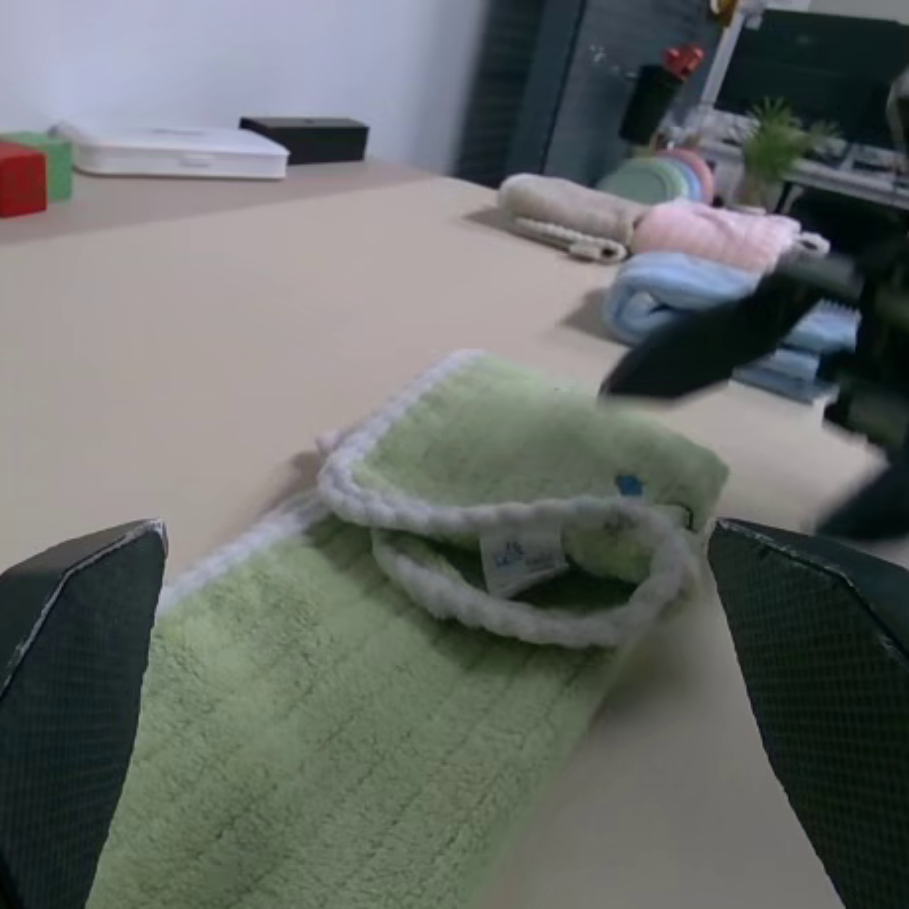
Would you say the small white sewn-in tag is wider than 5 cm?
Answer: no
Find the distance between the towel near 559,212 and the small white sewn-in tag near 519,555. In centimeters, please.
Answer: About 56.5 cm.
